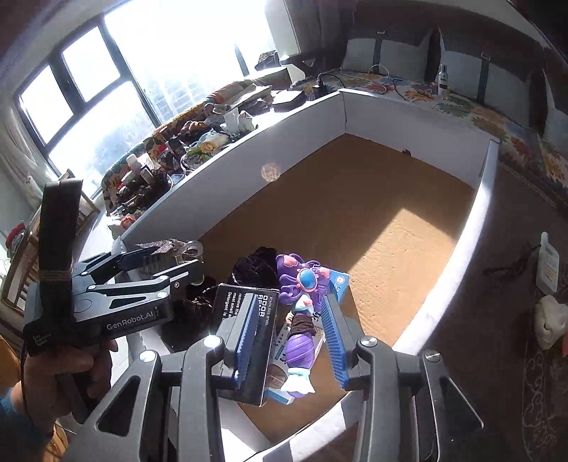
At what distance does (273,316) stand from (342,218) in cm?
16.7

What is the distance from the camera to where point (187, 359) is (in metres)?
0.067

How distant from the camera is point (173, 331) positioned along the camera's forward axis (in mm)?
184

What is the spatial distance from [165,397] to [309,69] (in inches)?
58.87

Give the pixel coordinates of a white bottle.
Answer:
[549,265]

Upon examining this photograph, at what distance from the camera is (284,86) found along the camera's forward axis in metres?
1.135

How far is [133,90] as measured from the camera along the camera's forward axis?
5.614 feet

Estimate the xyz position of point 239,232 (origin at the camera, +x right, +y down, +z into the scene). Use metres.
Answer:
(-0.069, -0.017, 0.311)

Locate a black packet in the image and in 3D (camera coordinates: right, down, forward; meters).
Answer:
(264, 337), at (-0.019, 0.075, 0.164)

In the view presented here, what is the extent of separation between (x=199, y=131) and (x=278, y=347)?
35.21 inches

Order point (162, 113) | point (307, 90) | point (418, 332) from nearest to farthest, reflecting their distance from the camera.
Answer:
point (418, 332) < point (307, 90) < point (162, 113)

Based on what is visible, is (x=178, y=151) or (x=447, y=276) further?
(x=178, y=151)

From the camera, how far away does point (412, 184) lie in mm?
285

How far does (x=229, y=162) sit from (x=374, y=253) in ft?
0.744

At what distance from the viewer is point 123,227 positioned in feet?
1.346

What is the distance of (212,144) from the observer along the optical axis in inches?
19.86

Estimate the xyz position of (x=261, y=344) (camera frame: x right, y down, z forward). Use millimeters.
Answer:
(-21, 80, 161)

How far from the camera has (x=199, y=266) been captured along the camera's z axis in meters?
0.172

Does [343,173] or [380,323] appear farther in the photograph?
[343,173]

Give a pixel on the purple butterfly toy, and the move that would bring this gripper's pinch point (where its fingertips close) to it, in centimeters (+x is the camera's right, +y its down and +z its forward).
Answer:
[302,306], offset (1.1, 1.5, 4.7)
